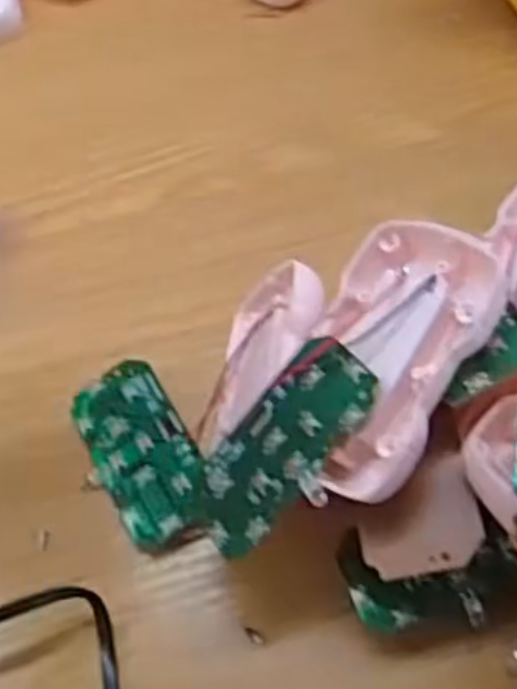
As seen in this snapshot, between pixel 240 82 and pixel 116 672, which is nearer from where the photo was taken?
pixel 116 672

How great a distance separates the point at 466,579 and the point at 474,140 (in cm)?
20.8

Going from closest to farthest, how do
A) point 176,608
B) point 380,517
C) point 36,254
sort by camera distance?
1. point 380,517
2. point 176,608
3. point 36,254

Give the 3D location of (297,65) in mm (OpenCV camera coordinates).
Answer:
(20, -141, 462)

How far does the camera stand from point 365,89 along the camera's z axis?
0.451 meters

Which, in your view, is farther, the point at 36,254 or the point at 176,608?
the point at 36,254

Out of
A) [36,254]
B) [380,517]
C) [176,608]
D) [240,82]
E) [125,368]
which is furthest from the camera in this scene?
[240,82]

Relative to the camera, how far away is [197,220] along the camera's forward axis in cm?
42.8

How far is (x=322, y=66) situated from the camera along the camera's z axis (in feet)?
1.510

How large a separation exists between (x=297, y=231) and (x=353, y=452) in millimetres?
150

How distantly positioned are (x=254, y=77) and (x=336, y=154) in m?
0.064

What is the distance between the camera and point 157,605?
33.9cm

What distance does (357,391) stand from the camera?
0.289 meters

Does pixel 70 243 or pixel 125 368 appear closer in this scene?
pixel 125 368

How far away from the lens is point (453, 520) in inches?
11.65

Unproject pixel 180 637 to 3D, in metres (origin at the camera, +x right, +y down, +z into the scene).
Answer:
(-0.027, 0.103, 0.334)

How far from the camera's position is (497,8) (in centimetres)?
46.9

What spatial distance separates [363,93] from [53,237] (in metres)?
0.166

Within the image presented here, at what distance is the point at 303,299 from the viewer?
344mm

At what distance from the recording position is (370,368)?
0.292 m

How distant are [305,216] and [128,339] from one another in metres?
0.099

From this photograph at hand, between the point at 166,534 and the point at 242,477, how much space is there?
0.056 m

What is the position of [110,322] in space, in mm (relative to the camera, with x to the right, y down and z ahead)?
(-65, -10, 405)
